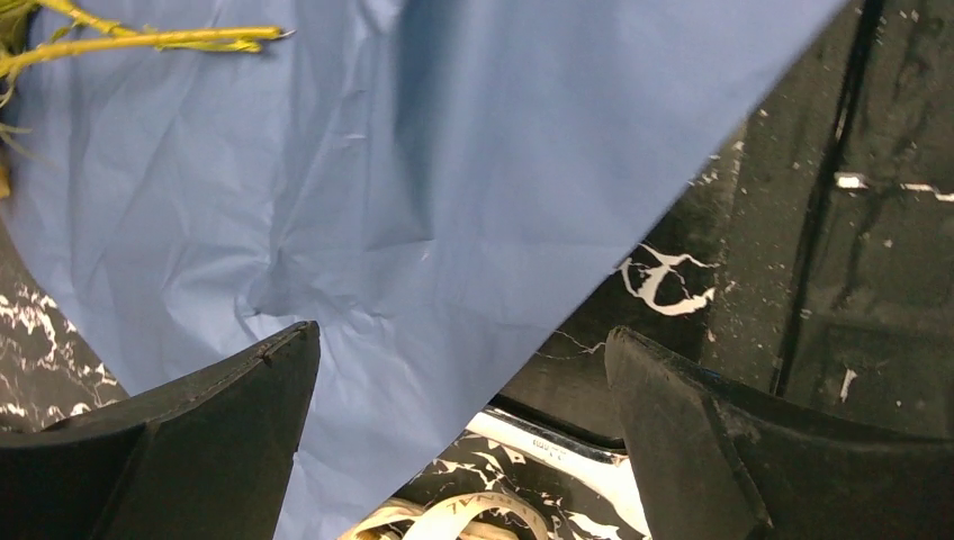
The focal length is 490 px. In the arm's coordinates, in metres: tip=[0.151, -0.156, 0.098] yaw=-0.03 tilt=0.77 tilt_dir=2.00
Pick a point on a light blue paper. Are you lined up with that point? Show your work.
Light blue paper: pixel (395, 180)
Where the gripper would land if it went straight down: (535, 279)
Gap right in the picture ≈ -0.069 m
Gap up in the picture ≈ 0.045 m
Picture right, in the arm's axes = (cos(yaw), sin(yaw)) = (cos(-0.03), sin(-0.03)) = (1.000, -0.030)
Picture up, in the arm's axes = (-sin(yaw), cos(yaw)) = (0.030, 1.000)
Move = gap right · picture right + gap up · picture up = -0.069 · (1.000, -0.030) + 0.045 · (0.030, 1.000) = (-0.068, 0.047) m
New position = tip + move = (0.151, -0.156) + (-0.068, 0.047) = (0.083, -0.109) m
Length of the move = √((-0.068)² + 0.047²) = 0.083 m
Lined up (within 0.02 m)? 0.083 ≥ 0.02, so no
